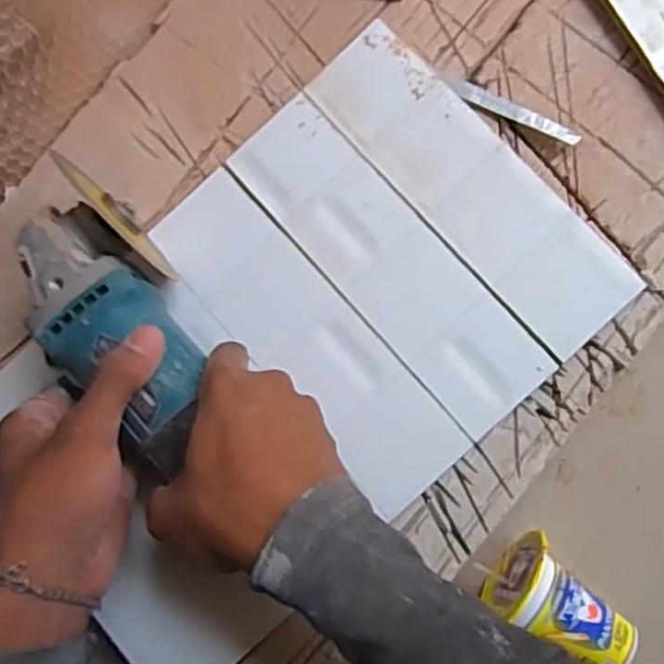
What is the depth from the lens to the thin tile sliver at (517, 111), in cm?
44.8
